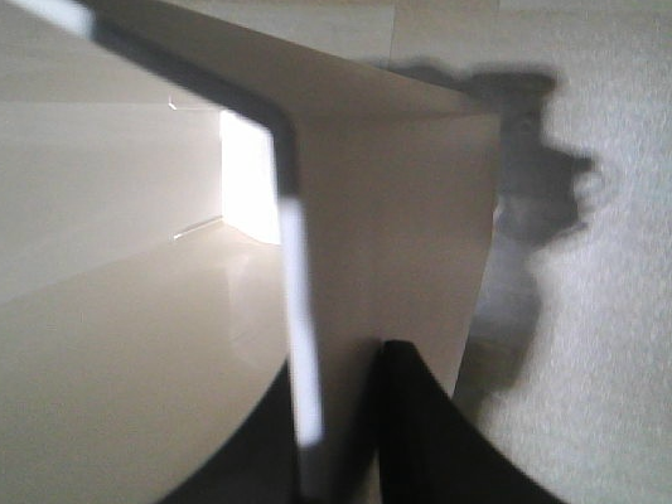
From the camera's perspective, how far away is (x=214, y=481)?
74mm

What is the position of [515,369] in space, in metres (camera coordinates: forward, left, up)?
(0.715, -0.205, -0.135)

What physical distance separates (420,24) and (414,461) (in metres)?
0.709

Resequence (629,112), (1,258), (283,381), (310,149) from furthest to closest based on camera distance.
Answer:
(629,112)
(1,258)
(283,381)
(310,149)

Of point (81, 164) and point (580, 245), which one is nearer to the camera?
point (81, 164)

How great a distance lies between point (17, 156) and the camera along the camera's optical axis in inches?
14.61

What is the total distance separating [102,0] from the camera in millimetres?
84

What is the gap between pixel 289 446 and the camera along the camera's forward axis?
82 mm

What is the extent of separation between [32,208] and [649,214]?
0.582 metres

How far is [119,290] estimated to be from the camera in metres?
0.476

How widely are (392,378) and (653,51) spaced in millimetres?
672

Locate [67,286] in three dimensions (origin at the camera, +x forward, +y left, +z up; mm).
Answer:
(483, 204, -26)

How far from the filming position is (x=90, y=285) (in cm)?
49.1

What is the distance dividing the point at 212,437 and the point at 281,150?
0.295 metres

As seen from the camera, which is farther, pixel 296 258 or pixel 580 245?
pixel 580 245

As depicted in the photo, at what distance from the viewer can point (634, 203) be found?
65.7 cm

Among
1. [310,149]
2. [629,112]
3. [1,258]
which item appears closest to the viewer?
[310,149]

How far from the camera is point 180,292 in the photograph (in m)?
0.451

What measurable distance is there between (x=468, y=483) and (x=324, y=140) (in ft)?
0.147

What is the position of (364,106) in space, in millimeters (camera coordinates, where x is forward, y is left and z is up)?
(101, -5, 24)

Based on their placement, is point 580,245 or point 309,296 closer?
point 309,296

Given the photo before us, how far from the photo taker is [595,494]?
0.718 m

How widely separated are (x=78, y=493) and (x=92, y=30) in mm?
218
